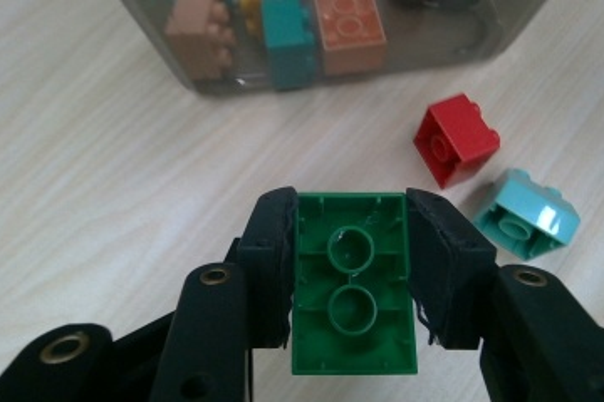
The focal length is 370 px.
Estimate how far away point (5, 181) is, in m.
0.192
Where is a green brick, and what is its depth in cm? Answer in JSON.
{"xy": [351, 314], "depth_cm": 9.2}
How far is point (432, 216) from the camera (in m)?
0.089
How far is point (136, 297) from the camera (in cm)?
16.9
